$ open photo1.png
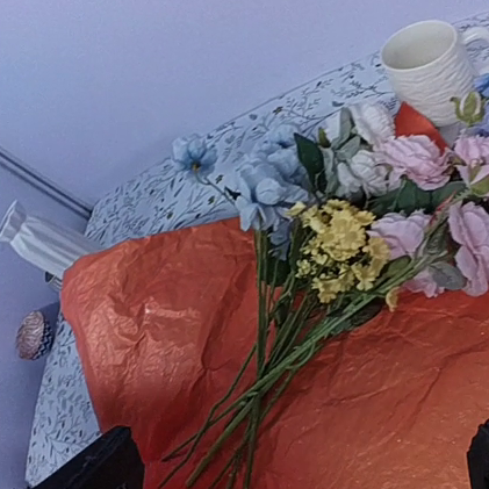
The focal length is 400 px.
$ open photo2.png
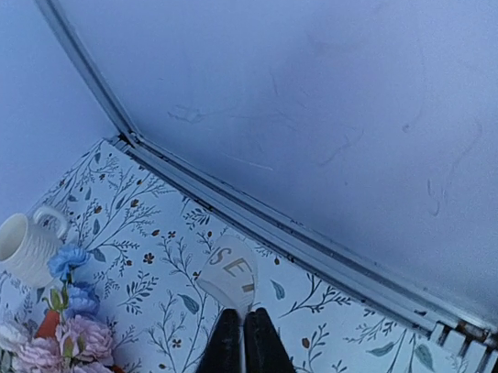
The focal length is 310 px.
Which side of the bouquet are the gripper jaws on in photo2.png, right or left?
right
